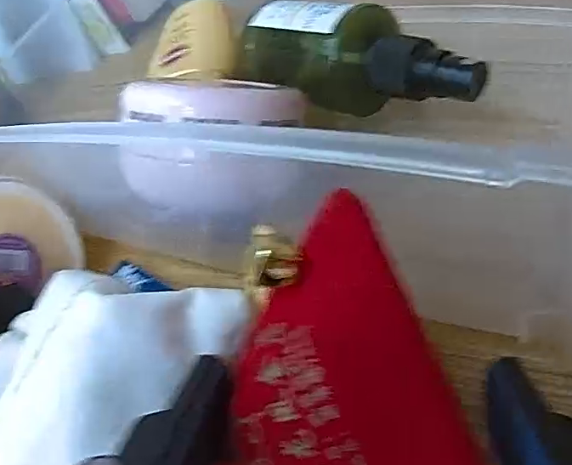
The range from the camera to the red pouch @ <363, 405> is 89 millimetres.
The surface at <394, 87> has a depth from the camera of 160 millimetres.
Of the surface at <472, 287> and the surface at <510, 141>, the camera is closer to the surface at <472, 287>.
The distance from the red pouch @ <363, 405> to the surface at <510, 141> is 115 millimetres.
Comparing how far the surface at <10, 342> and the surface at <472, 405> are from the camera, the farther is the surface at <10, 342>.
The surface at <404, 410> is at a depth of 87 millimetres.
Seen from the camera, the surface at <81, 25> lies at a depth of 254 millimetres.
